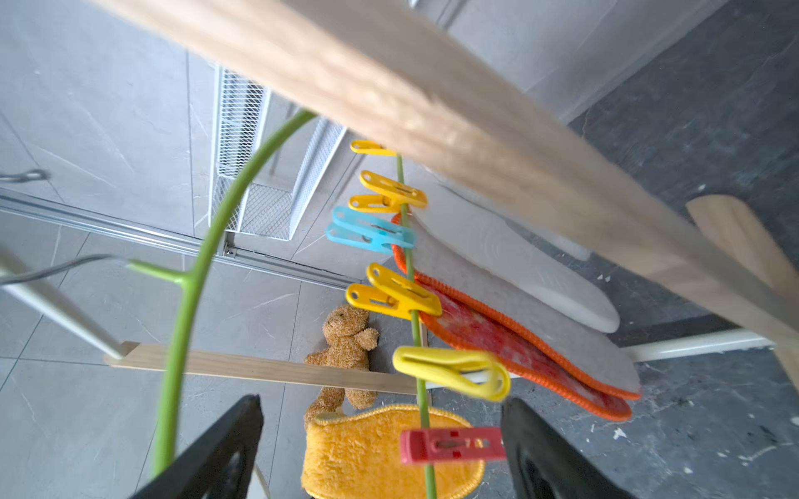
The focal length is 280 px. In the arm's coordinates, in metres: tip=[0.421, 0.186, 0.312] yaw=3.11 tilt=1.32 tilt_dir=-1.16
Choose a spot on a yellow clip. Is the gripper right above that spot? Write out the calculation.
Yellow clip: pixel (439, 366)
Going straight down, the gripper lands at: (714, 441)
Gap right in the image: about -0.021 m
Gap up in the image: about 0.023 m
Image right, in the arm's axes = (cos(yaw), sin(yaw)) = (cos(3.11), sin(3.11)) = (-1.000, 0.032)
Image up, in the arm's axes = (-sin(yaw), cos(yaw)) = (-0.032, -1.000)
Move = gap right * image right + gap up * image up = -0.021 * (-1.000, 0.032) + 0.023 * (-0.032, -1.000) = (0.020, -0.024) m
Target = tip + move = (0.421, 0.186) + (0.020, -0.024) = (0.441, 0.162) m
Distance to move = sqrt(0.020^2 + (-0.024)^2) = 0.031 m
Lined up (within 0.02 m)? 0.031 >= 0.02, so no
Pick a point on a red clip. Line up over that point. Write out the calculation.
Red clip: pixel (428, 445)
Going straight down, the gripper lands at: (714, 441)
Gap right in the image: about -0.027 m
Gap up in the image: about -0.008 m
Image right, in the arm's axes = (cos(yaw), sin(yaw)) = (cos(3.11), sin(3.11)) = (-1.000, 0.032)
Image up, in the arm's axes = (-sin(yaw), cos(yaw)) = (-0.032, -1.000)
Move = gap right * image right + gap up * image up = -0.027 * (-1.000, 0.032) + (-0.008) * (-0.032, -1.000) = (0.027, 0.007) m
Target = tip + move = (0.421, 0.186) + (0.027, 0.007) = (0.448, 0.193) m
Distance to move = sqrt(0.027^2 + 0.007^2) = 0.028 m
Lined up already (within 0.02 m)? 0.028 >= 0.02, so no
